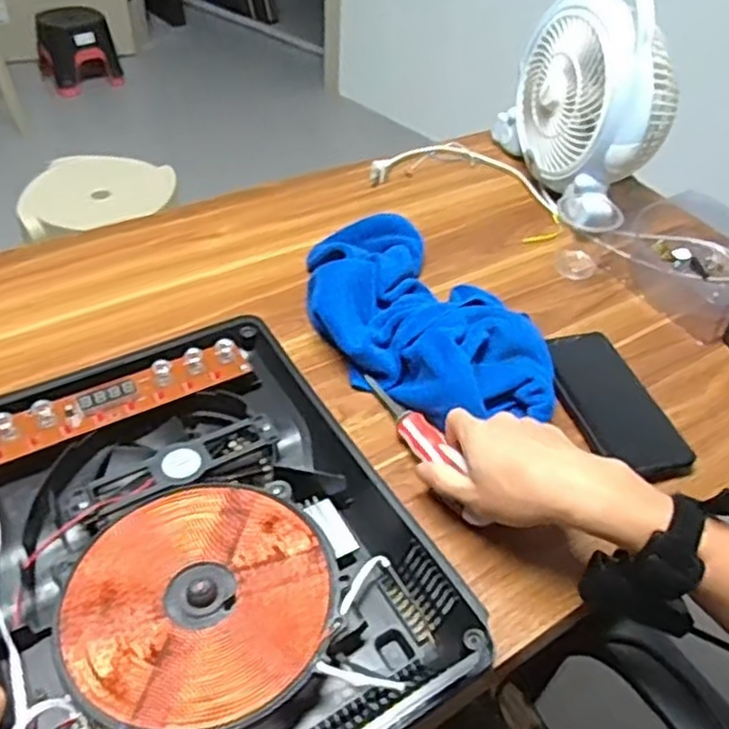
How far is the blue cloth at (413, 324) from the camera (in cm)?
67.3
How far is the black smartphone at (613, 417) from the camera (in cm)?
64.8
